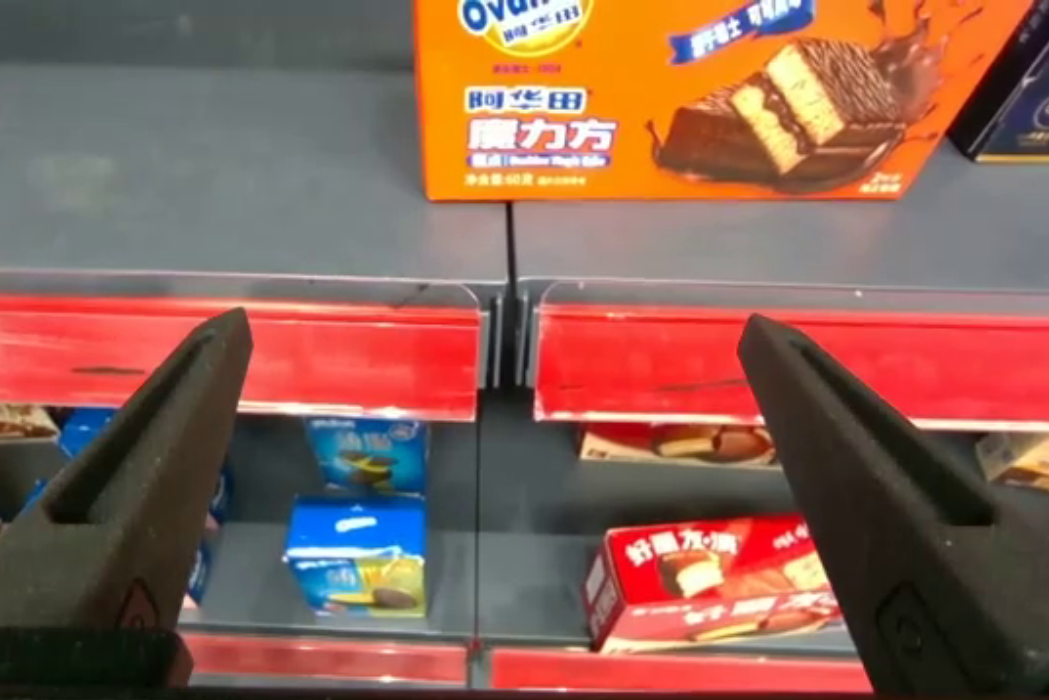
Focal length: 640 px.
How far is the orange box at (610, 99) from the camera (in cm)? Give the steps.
Actual span ≈ 17.1 cm
Endpoints: (419, 99), (965, 99)
Apparent span = 965 − 419 = 546 px
Depth = focal length × actual span / apparent span = 640 × 17.1 / 546 = 20.0 cm
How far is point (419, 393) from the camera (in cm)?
21.9
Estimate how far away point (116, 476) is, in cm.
8.3
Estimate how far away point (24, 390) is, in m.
0.23
